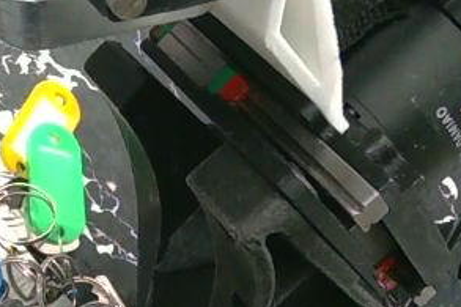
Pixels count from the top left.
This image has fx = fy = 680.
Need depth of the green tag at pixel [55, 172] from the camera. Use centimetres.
25.4 cm from the camera.
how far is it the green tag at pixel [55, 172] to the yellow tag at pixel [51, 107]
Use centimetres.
They're about 3.0 cm apart.
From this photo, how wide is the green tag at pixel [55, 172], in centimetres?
Looks like 2.0 cm.
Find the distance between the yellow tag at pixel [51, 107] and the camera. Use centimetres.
The yellow tag at pixel [51, 107] sits about 26.8 cm away.
